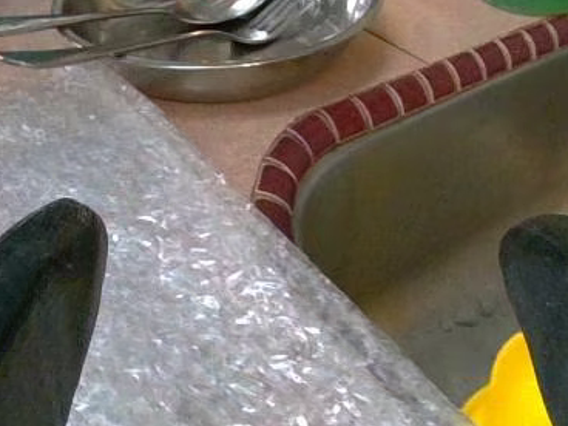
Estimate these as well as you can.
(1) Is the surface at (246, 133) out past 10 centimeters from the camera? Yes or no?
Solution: yes
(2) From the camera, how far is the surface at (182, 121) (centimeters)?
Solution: 26.4 centimeters
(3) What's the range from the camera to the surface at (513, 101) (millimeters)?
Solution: 337 millimeters
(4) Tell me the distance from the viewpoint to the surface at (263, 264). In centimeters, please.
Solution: 17.9 centimeters
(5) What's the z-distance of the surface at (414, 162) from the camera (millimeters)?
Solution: 312 millimeters
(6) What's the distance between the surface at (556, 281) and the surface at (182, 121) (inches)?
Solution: 7.9 inches
